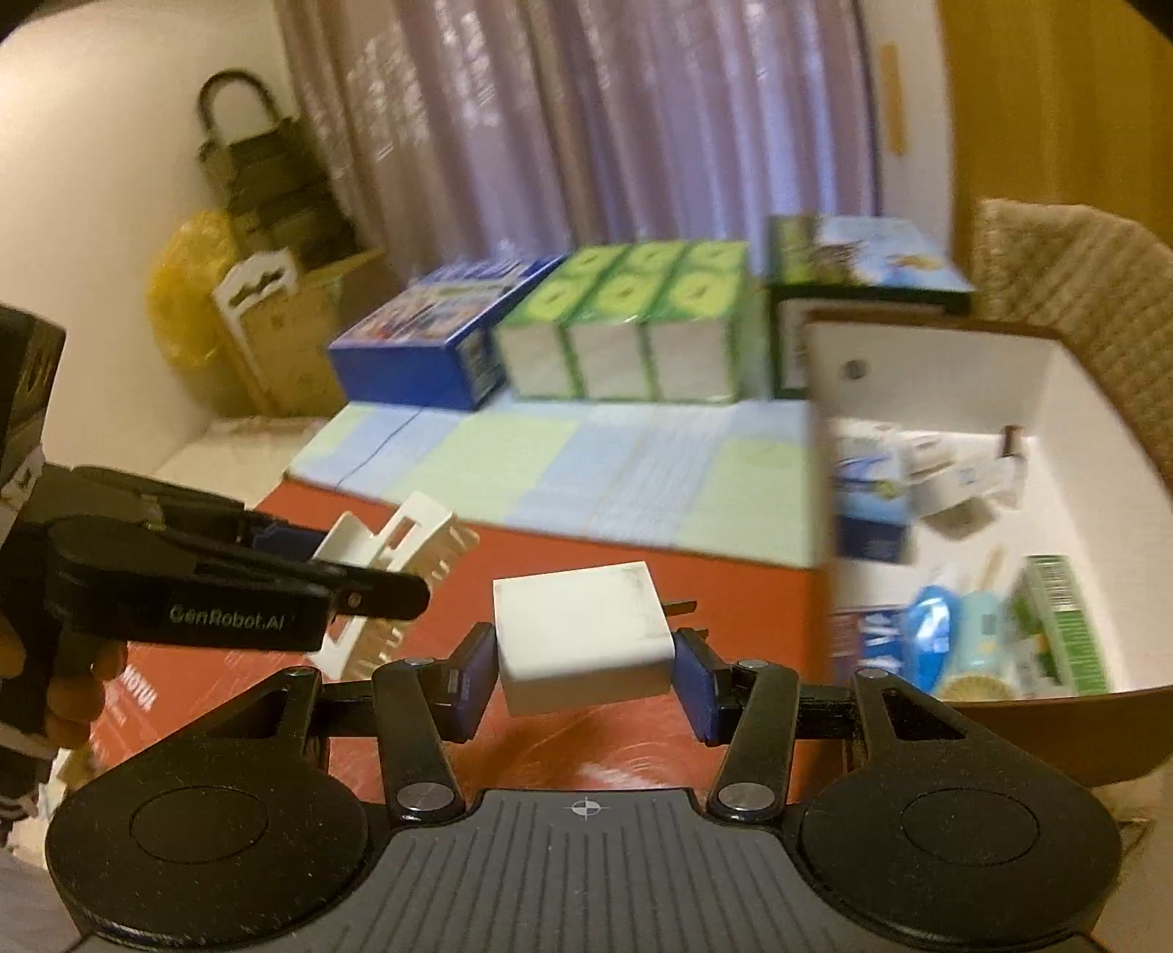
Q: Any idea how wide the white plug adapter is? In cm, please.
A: 4.4 cm
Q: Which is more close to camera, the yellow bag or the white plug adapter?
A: the white plug adapter
